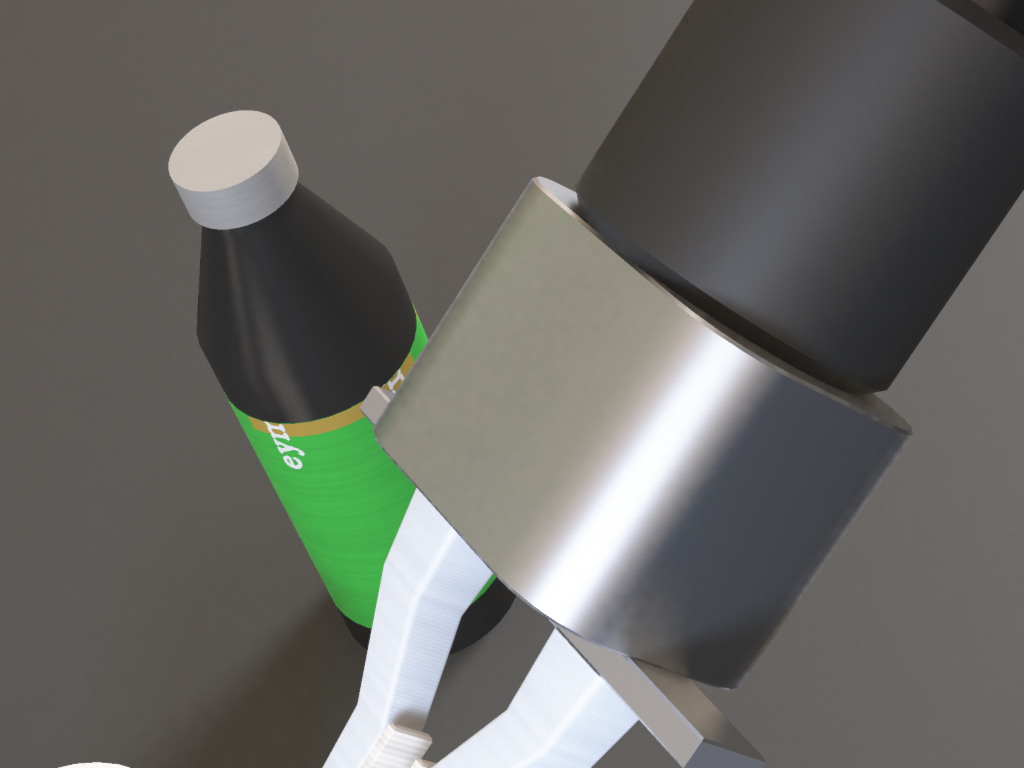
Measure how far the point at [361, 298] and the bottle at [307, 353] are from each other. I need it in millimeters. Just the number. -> 20
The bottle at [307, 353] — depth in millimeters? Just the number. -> 619
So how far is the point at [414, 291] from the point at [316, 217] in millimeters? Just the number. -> 204
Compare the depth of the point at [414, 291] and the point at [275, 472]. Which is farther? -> point at [414, 291]
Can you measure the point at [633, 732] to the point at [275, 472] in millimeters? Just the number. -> 122
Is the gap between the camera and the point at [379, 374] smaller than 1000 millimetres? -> Yes
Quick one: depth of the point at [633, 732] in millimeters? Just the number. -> 668
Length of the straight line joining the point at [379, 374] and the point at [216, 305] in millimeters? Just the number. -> 46
